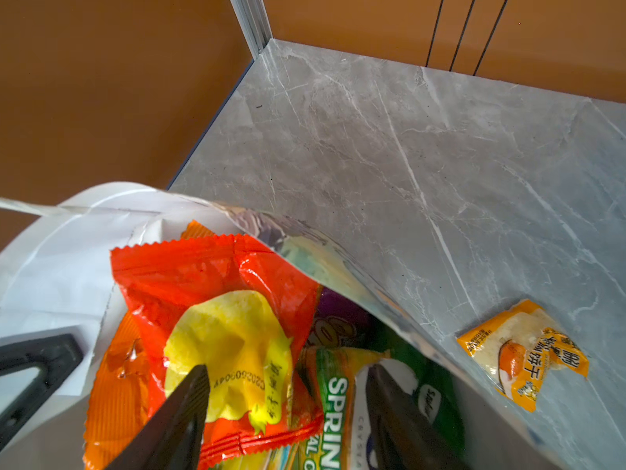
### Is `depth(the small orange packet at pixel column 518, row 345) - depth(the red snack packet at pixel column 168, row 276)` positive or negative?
Positive.

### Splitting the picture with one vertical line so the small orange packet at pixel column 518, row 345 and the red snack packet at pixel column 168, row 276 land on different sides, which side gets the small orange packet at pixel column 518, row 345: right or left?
Right.

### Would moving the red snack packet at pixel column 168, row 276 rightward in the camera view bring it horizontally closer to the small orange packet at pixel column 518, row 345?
Yes.

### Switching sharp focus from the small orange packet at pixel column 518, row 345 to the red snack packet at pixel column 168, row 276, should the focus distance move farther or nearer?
Nearer.

